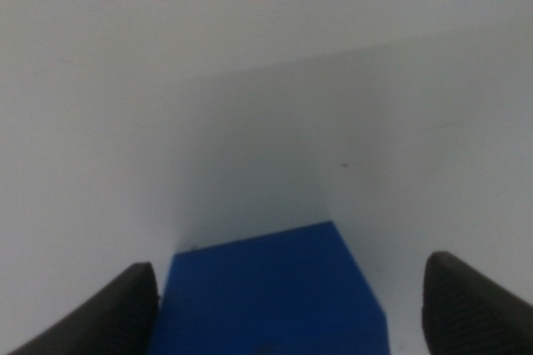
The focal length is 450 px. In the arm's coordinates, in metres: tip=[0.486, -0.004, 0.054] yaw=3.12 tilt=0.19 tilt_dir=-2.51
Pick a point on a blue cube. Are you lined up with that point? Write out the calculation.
Blue cube: pixel (264, 292)
Going straight down, the gripper lands at: (294, 295)
Gap right in the picture ≈ -0.008 m
Gap up in the picture ≈ 0.001 m
Picture right, in the arm's axes = (cos(yaw), sin(yaw)) = (cos(3.12), sin(3.12)) = (-1.000, 0.022)
Picture up, in the arm's axes = (-sin(yaw), cos(yaw)) = (-0.022, -1.000)
Move = gap right · picture right + gap up · picture up = -0.008 · (-1.000, 0.022) + 0.001 · (-0.022, -1.000) = (0.008, -0.001) m
New position = tip + move = (0.486, -0.004) + (0.008, -0.001) = (0.494, -0.005) m
Length of the move = √(0.008² + (-0.001)²) = 0.008 m
Lined up (within 0.02 m)? 0.008 < 0.02, so yes
